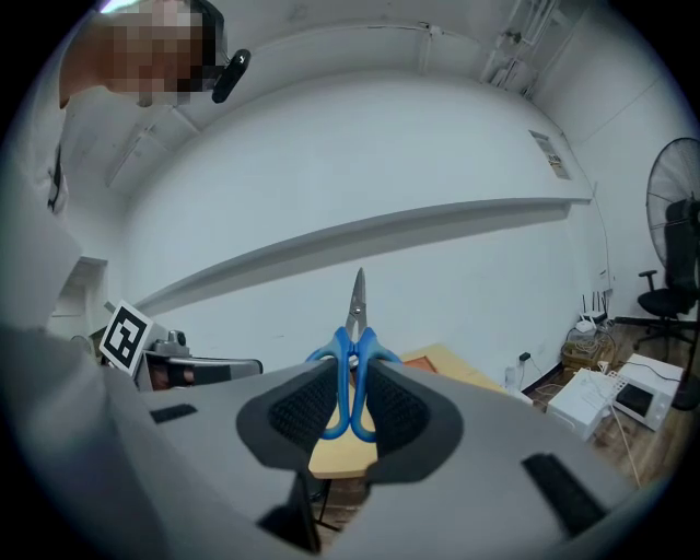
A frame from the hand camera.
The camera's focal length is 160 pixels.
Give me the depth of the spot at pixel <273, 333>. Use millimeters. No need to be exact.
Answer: 959
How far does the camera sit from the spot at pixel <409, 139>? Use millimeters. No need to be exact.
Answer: 853
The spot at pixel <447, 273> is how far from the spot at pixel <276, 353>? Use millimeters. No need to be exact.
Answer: 1184
